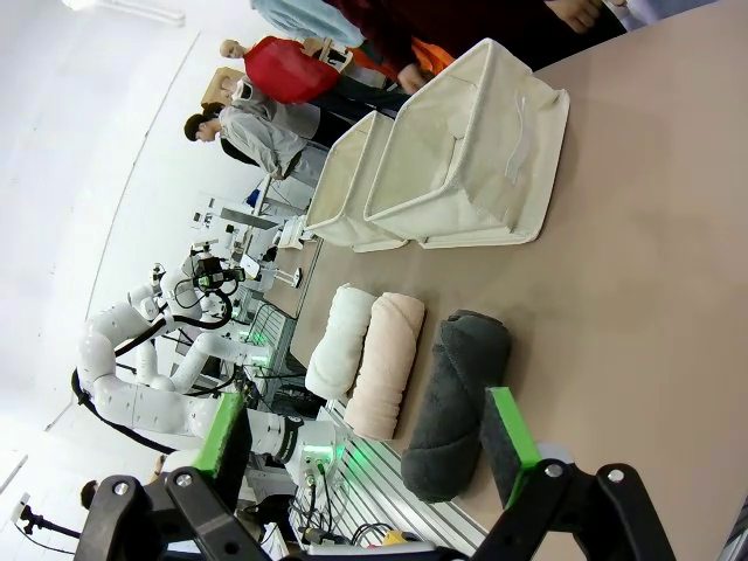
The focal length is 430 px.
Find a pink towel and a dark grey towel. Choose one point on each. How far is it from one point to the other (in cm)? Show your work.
Pink towel: pixel (372, 409), depth ≈ 58.7 cm
Dark grey towel: pixel (473, 344), depth ≈ 41.9 cm
Gap across the image ≈ 15.6 cm
Depth gap = 58.7 - 41.9 = 16.8 cm
Straight-line distance = √(gap across the image² + depth gap²) = √(15.6² + 16.8²) = 22.9 cm
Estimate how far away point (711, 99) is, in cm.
27.8
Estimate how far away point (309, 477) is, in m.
1.035
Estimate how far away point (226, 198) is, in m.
4.488
